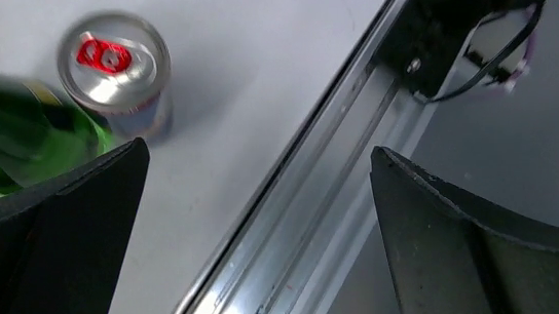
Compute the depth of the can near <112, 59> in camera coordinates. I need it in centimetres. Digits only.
19.5
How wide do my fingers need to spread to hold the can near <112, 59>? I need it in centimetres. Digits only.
5.1
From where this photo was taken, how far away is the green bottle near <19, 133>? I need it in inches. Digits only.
7.6
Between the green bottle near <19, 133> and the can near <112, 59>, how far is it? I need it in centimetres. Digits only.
5.8
